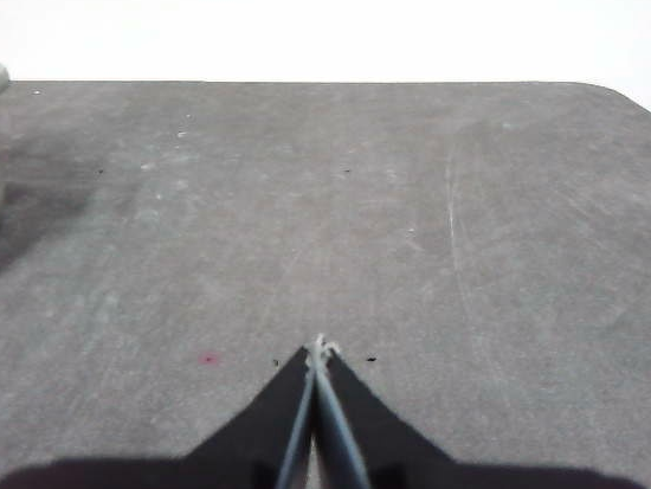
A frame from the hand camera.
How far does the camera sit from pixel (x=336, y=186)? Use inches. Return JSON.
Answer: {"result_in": 18.6}
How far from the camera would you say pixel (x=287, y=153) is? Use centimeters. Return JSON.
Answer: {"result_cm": 53.1}
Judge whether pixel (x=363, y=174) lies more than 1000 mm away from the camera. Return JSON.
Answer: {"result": false}
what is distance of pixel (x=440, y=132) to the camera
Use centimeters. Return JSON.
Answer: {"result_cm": 58.7}
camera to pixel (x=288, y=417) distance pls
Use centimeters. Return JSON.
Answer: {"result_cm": 9.1}
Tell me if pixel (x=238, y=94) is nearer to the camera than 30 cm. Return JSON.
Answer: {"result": false}
